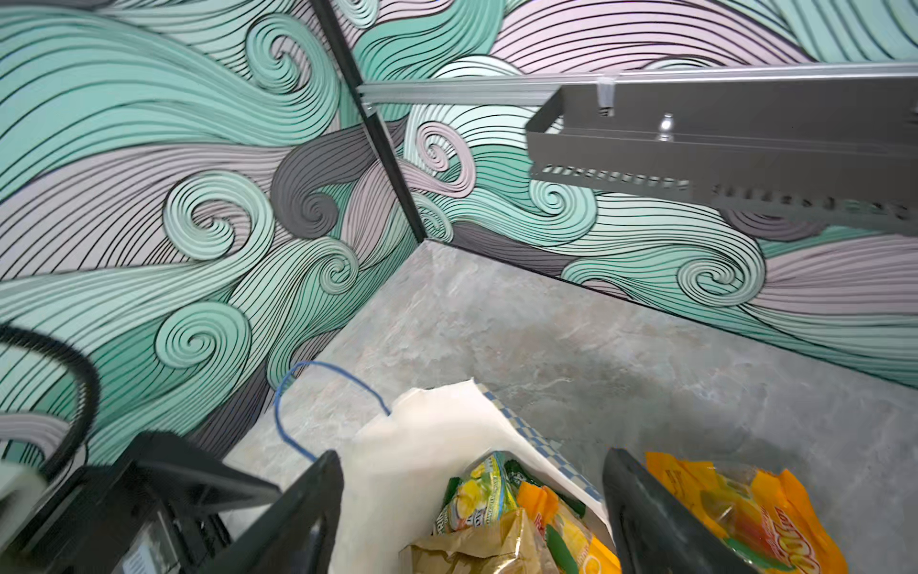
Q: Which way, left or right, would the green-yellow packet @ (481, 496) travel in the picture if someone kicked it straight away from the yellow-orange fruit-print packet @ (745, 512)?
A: left
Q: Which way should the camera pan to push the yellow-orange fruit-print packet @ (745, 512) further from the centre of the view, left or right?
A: left
